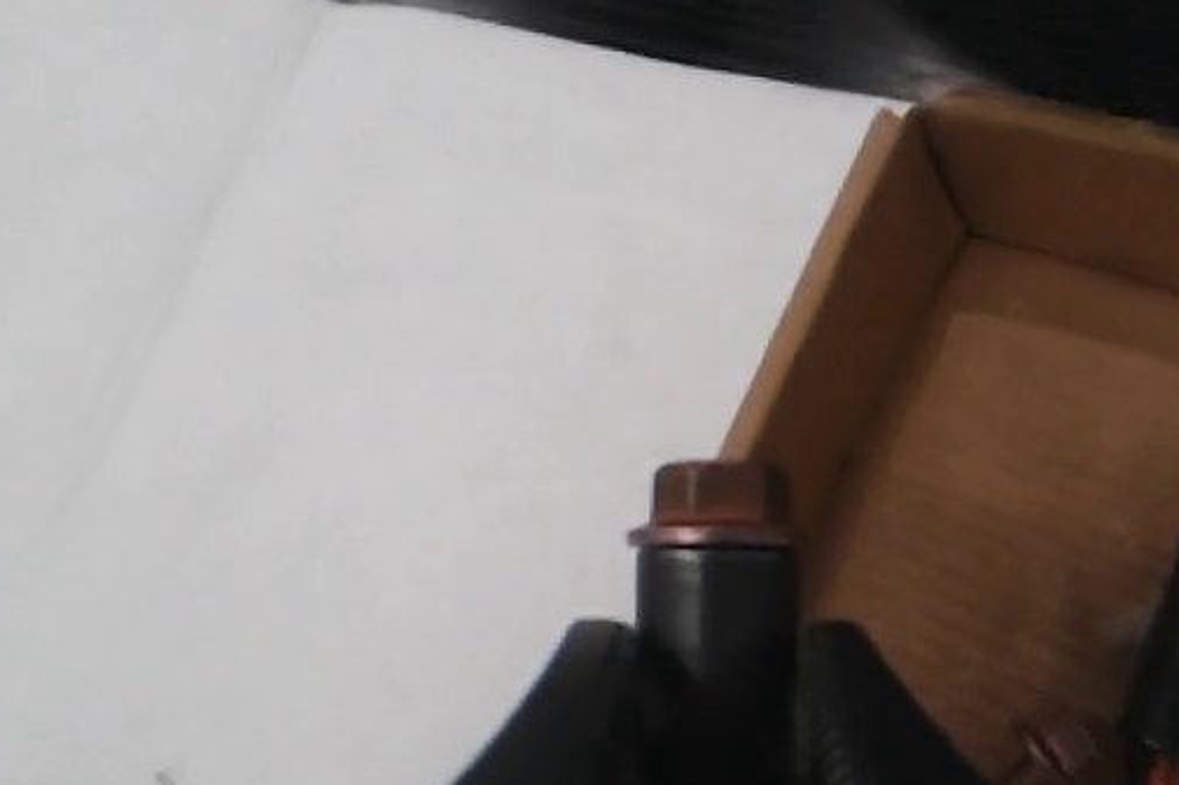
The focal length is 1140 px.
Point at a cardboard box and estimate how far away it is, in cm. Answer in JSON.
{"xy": [1054, 300], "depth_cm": 21.2}
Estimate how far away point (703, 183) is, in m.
0.25
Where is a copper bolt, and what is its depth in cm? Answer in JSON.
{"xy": [706, 501], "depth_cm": 11.1}
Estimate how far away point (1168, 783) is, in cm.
17.1
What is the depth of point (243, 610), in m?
0.24
